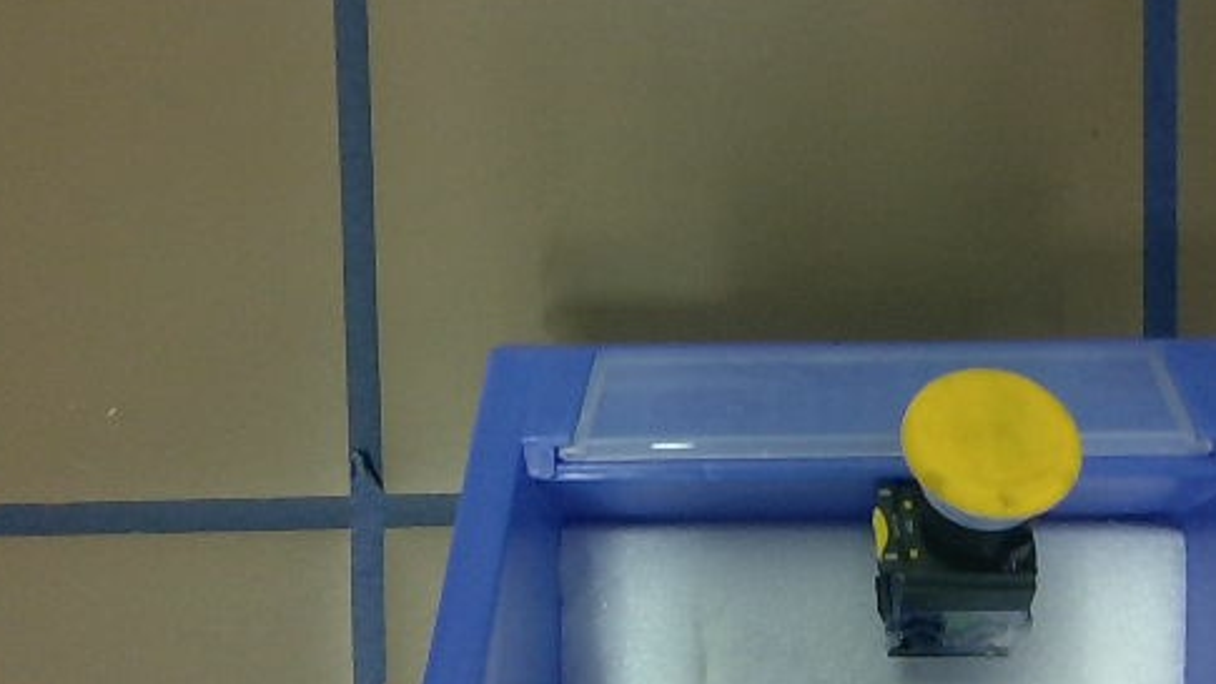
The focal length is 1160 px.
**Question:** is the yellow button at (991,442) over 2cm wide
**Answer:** yep

